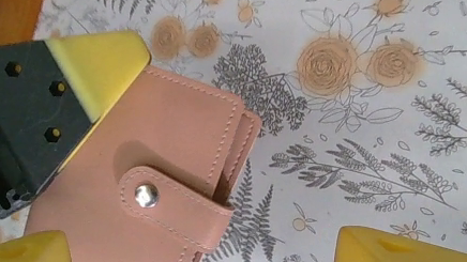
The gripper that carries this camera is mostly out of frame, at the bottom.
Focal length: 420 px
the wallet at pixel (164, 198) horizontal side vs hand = left
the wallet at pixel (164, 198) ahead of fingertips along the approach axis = 2.7 inches
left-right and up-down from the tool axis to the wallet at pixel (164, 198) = 0.6 inches to the left, 1.7 inches down
